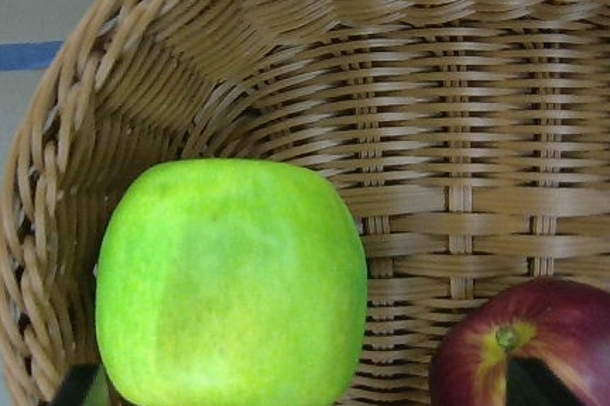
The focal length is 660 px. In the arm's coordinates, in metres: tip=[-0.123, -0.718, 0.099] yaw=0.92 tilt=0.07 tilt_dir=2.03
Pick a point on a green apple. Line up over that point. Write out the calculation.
Green apple: pixel (232, 269)
Spot straight below the gripper: (293, 346)
Gap right in the image ≈ -0.016 m
Gap up in the image ≈ 0.021 m
Image right, in the arm's axes = (cos(yaw), sin(yaw)) = (cos(0.92), sin(0.92)) = (0.606, 0.796)
Image up, in the arm's axes = (-sin(yaw), cos(yaw)) = (-0.796, 0.606)
Move = gap right × image right + gap up × image up = -0.016 × (0.606, 0.796) + 0.021 × (-0.796, 0.606) = (-0.026, 0.000) m
Goal = tip + move = (-0.123, -0.718) + (-0.026, 0.000) = (-0.149, -0.718) m
Length of the move = √((-0.026)² + 0.000²) = 0.026 m
Already lined up (within 0.02 m)? 0.026 ≥ 0.02, so no
